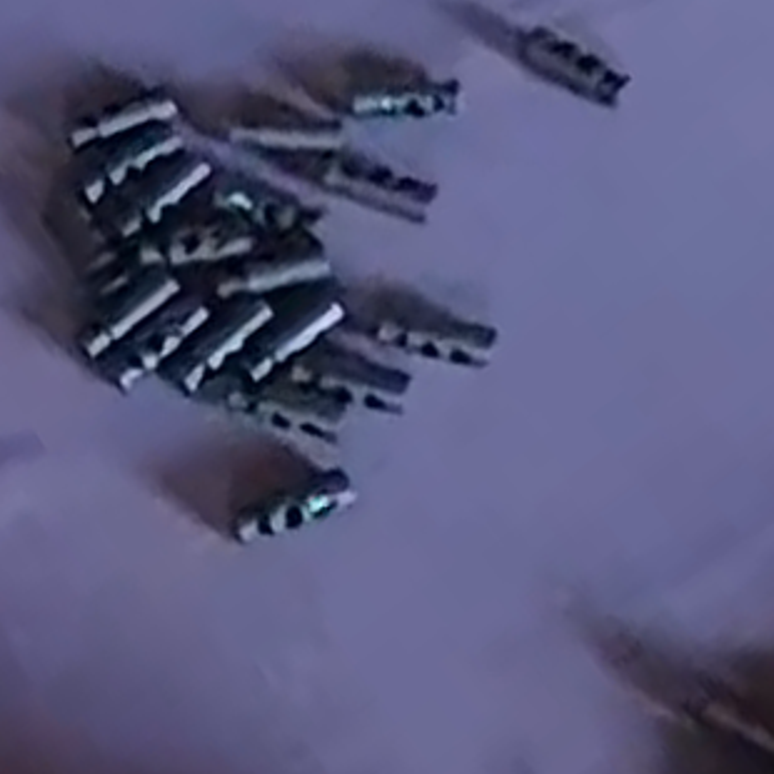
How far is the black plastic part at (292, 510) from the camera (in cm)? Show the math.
Edges: (234, 540), (350, 480)
Real size ~ 2.6 cm
Size in the image = sqrt((350 - 234)**2 + (540 - 480)**2) = 131 px
Focal length ~ 1750 px
Depth = focal length * real size / size in the image = 1750 * 2.6 / 131 = 34.7 cm
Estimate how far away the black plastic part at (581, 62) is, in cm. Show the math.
Edges: (521, 38), (627, 88)
Real size ~ 2.6 cm
Size in the image = sqrt((627 - 521)**2 + (88 - 38)**2) = 117 px
Depth = focal length * real size / size in the image = 1750 * 2.6 / 117 = 38.9 cm
